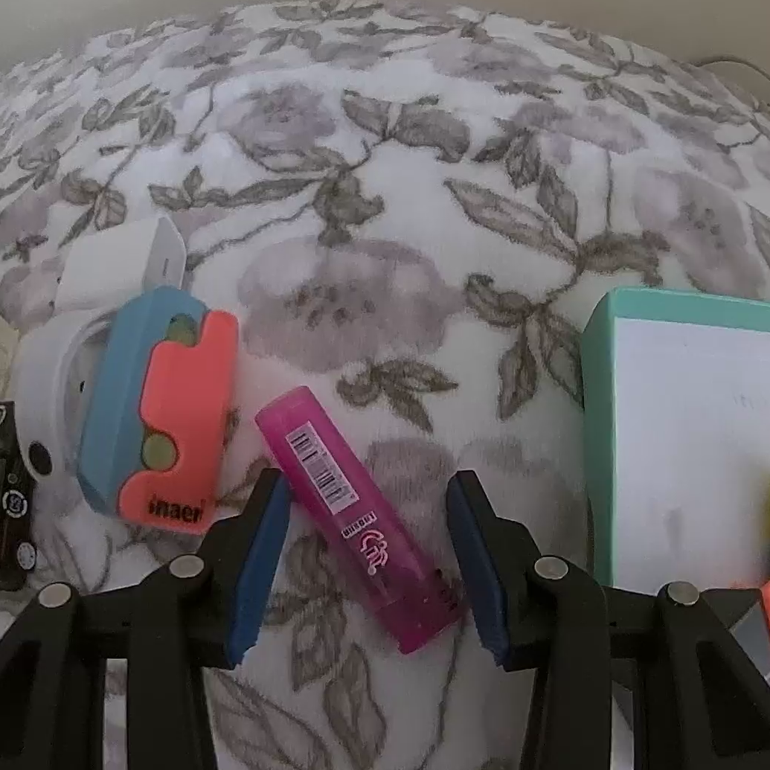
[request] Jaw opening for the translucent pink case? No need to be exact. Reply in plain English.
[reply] The translucent pink case is roughly 20 mm across.
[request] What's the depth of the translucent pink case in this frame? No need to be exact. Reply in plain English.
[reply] The distance from the camera to the translucent pink case is 113 mm.
